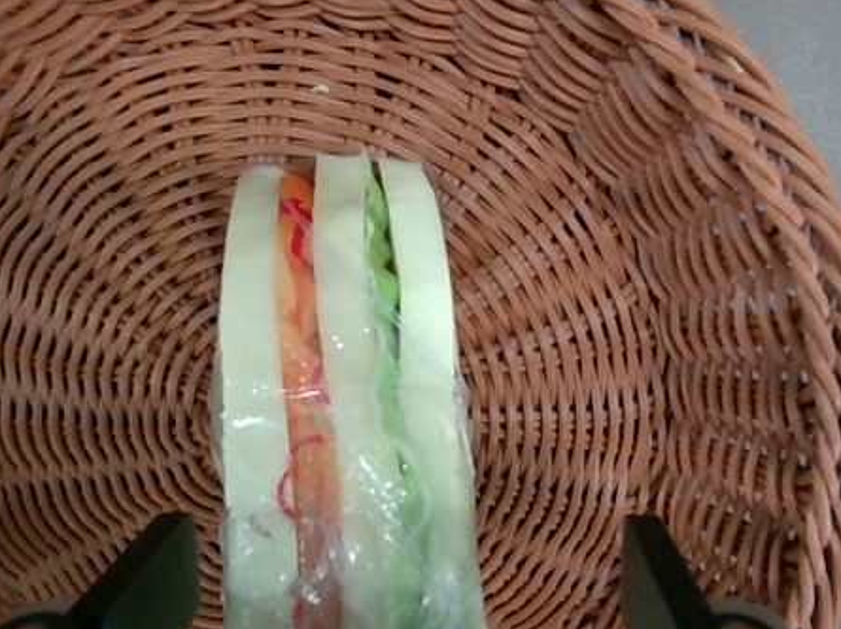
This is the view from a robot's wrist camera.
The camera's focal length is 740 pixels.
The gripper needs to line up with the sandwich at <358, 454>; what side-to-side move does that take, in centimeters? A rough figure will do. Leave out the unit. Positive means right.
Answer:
-1
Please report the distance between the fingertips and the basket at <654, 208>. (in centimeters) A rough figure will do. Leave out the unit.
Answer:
10
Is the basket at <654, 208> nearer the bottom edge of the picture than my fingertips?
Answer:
no
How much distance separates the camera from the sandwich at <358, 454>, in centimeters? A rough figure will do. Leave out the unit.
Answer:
15
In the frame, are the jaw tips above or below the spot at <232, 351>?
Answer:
below
